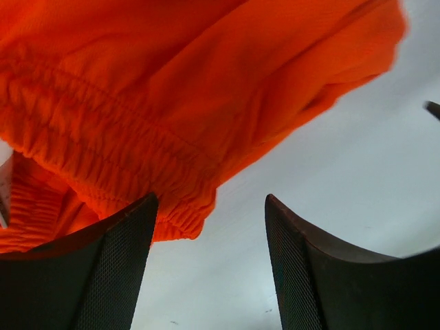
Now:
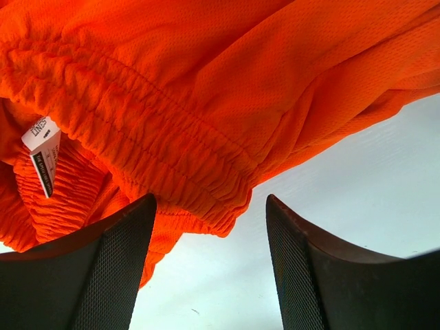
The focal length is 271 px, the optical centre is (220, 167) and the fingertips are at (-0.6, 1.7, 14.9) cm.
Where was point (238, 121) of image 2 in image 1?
[193, 124]
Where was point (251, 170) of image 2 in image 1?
[211, 170]
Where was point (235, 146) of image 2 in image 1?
[192, 148]
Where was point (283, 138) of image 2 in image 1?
[238, 137]
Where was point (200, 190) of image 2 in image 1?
[163, 192]
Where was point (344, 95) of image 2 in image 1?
[291, 92]
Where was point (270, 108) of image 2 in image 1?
[223, 110]
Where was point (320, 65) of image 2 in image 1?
[265, 67]
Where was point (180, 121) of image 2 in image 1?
[137, 127]
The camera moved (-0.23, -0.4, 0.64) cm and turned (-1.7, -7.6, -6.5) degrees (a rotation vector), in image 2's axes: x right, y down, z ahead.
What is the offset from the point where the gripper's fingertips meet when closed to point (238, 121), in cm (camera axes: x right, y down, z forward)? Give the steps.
Match in image 1: (193, 124)
Lens distortion: small
Without the rotation = (193, 124) rotated by (1.7, 7.6, 6.5) degrees = (234, 115)
Parallax in y = 115 - 121 = -6 px, too small to triangulate
Depth by eye ~ 13.5 cm
Right of the camera = (x - centre x) * depth / focal length = (238 - 220) * 13.5 / 271 = 0.9 cm
Down from the camera = (y - centre y) * depth / focal length = (121 - 167) * 13.5 / 271 = -2.3 cm
From the fingertips = (right, down, depth) - fingertips = (0.9, -2.3, 13.5) - (-0.6, 1.7, 14.9) = (1.5, -4.0, -1.4) cm
Between the fingers? no
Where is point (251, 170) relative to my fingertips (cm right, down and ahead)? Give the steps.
Match in image 1: (211, 170)
Lens distortion: small
Without the rotation = (211, 170) rotated by (1.7, 7.6, 6.5) degrees = (247, 163)
Parallax in y = 163 - 170 = -7 px, too small to triangulate
Depth by eye ~ 15.0 cm
Right of the camera = (x - centre x) * depth / focal length = (251 - 220) * 15.0 / 271 = 1.7 cm
Down from the camera = (y - centre y) * depth / focal length = (170 - 167) * 15.0 / 271 = 0.2 cm
From the fingertips = (right, down, depth) - fingertips = (1.7, 0.2, 15.0) - (-0.6, 1.7, 14.9) = (2.3, -1.5, 0.1) cm
Between the fingers? maybe
